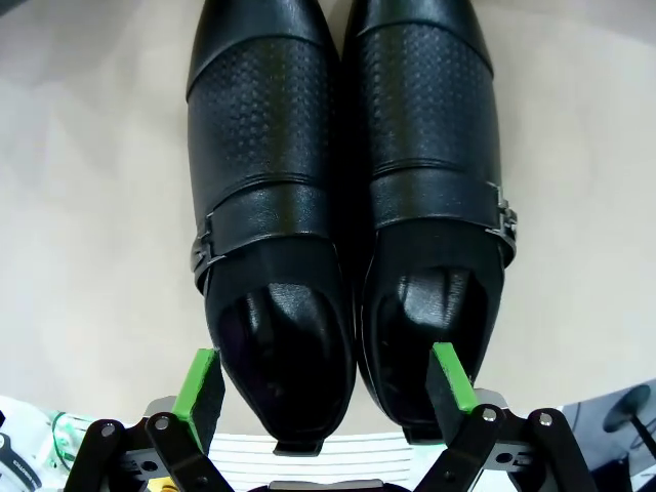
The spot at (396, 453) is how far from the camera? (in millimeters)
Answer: Around 502 millimeters.
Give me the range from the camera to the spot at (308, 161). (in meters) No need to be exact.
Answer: Around 0.15 meters.
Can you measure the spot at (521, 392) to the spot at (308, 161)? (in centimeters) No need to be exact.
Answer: Around 28 centimeters.
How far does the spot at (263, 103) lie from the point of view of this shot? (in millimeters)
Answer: Around 150 millimeters.
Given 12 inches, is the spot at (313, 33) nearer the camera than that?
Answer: Yes.
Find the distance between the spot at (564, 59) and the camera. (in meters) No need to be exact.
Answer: Around 0.19 meters.
